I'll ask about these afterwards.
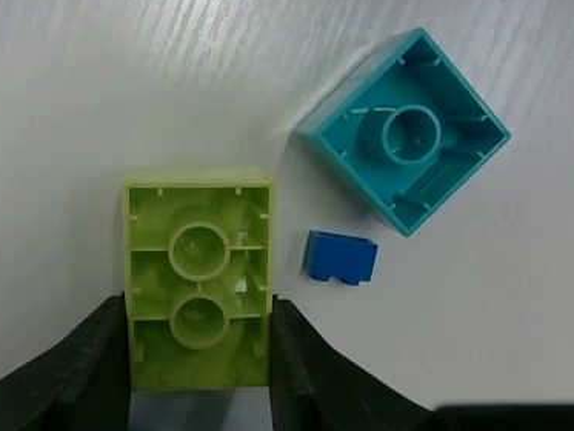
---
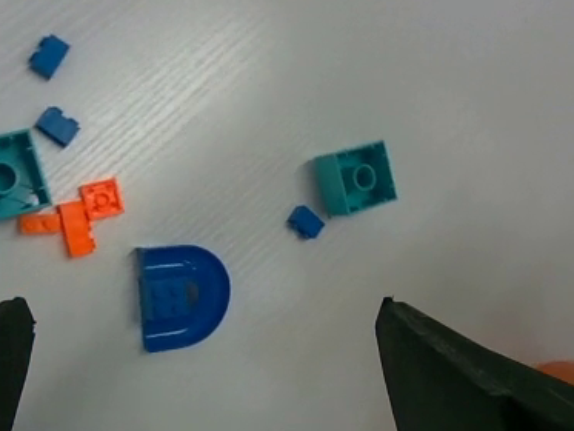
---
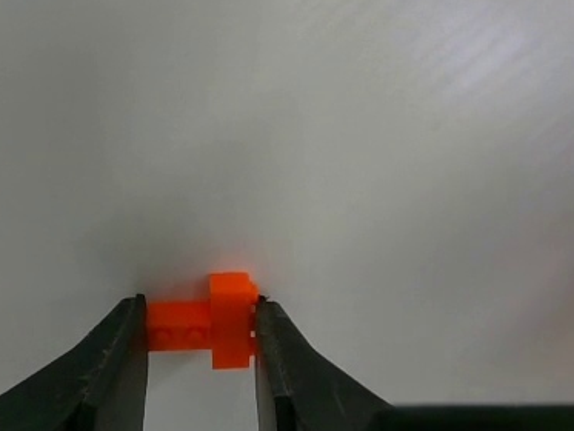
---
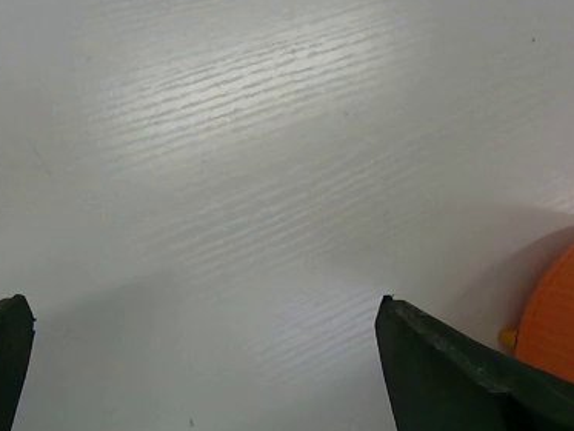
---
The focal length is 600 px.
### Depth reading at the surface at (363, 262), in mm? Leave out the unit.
302

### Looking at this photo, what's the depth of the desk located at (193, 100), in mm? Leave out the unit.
261

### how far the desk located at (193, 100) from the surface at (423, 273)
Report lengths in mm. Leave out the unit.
147

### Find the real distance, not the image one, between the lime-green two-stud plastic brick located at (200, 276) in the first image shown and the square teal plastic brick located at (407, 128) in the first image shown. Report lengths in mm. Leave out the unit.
56

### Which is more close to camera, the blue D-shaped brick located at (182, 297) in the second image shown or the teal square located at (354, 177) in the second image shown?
blue D-shaped brick

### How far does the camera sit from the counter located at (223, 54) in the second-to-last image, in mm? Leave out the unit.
122

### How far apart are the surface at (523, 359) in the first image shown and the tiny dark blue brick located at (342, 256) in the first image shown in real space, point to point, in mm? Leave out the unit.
64

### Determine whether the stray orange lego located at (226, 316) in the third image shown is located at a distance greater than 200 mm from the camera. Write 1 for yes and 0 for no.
0

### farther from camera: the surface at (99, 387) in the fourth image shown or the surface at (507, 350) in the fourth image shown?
surface at (507, 350) in the fourth image shown

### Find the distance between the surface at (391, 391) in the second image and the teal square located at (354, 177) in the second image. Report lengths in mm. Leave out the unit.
174

